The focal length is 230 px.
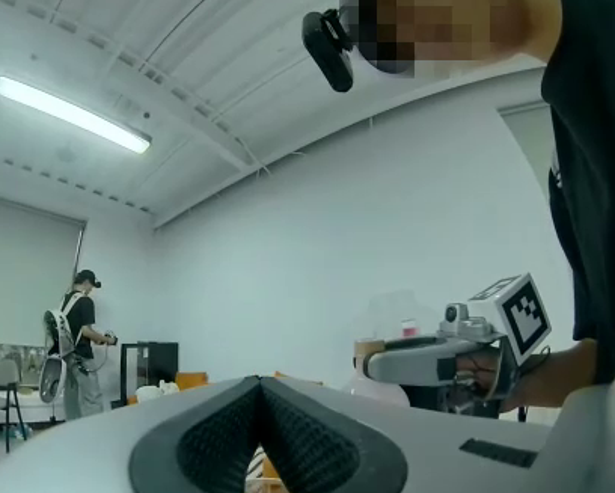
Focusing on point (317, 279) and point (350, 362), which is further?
point (317, 279)

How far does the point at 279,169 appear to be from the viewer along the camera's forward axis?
2382 mm

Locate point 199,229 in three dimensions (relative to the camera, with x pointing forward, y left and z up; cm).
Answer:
(276.3, 140.3, 24.2)

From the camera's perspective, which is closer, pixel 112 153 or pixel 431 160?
pixel 431 160

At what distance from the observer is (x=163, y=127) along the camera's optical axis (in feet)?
5.902

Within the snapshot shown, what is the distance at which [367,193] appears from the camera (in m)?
1.862

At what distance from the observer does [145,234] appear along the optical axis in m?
3.097

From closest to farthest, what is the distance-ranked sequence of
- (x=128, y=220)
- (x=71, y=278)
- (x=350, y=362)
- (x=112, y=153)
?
(x=350, y=362)
(x=112, y=153)
(x=71, y=278)
(x=128, y=220)

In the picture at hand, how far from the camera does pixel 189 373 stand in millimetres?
2086

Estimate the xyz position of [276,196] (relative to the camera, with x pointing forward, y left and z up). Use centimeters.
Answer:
(229.7, 30.5, 51.2)

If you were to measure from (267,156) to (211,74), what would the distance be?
922 millimetres

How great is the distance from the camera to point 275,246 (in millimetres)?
2139

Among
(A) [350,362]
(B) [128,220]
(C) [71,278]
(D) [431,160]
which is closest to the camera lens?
(A) [350,362]

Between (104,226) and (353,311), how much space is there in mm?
3474

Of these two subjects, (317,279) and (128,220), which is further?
(128,220)

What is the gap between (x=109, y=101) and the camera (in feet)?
4.364

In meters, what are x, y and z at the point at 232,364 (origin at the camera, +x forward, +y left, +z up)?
(1.980, 0.709, -1.173)

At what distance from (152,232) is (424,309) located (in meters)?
3.837

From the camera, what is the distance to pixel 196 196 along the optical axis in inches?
107.01

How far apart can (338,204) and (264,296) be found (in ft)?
3.453

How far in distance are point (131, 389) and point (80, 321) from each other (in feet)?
3.130

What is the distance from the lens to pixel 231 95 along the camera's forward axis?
171.0 centimetres

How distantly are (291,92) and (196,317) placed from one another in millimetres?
2551
